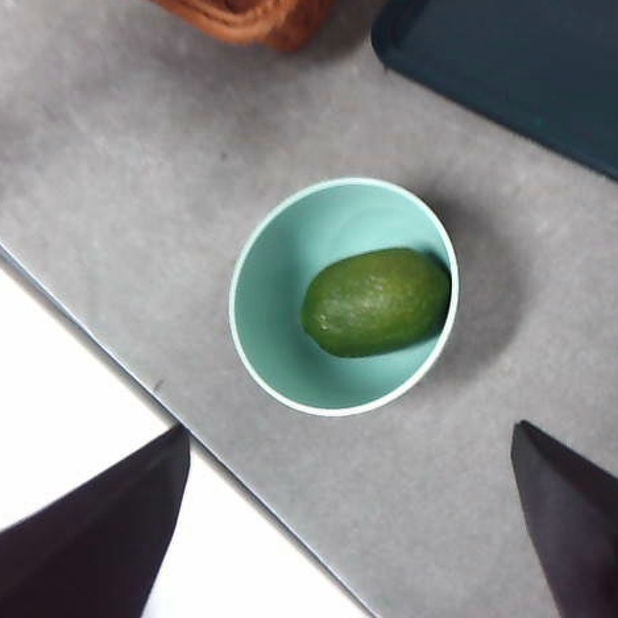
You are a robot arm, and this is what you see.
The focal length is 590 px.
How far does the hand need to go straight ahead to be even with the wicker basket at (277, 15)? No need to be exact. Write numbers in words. Twenty-six centimetres.
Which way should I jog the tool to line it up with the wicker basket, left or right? Left.
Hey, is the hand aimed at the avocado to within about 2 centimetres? No.
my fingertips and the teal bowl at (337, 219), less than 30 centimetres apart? Yes.
